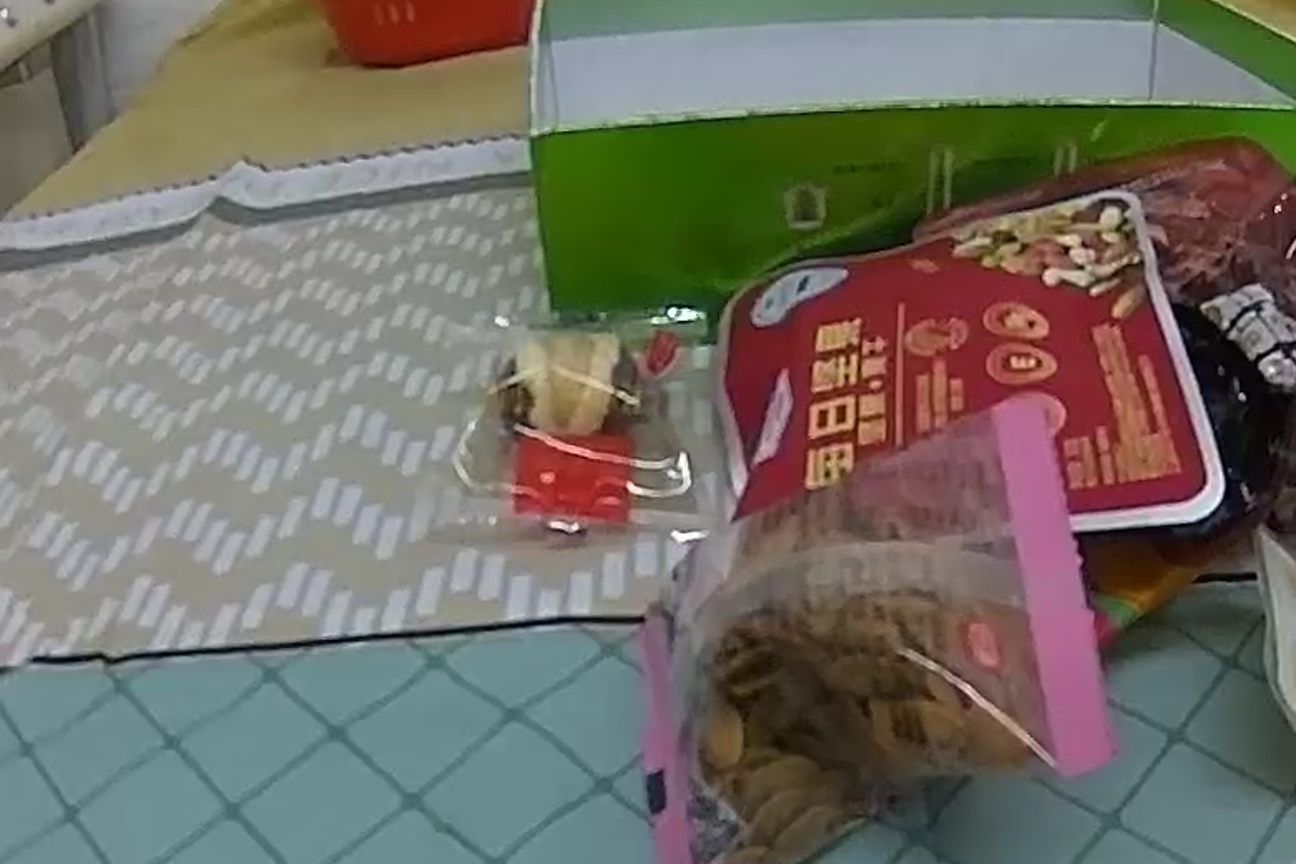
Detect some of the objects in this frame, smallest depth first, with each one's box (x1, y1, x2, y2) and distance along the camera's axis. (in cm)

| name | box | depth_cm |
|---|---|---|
| red snack bag | [719, 194, 1226, 532] | 27.0 |
| small clear snack packet | [452, 309, 726, 538] | 29.1 |

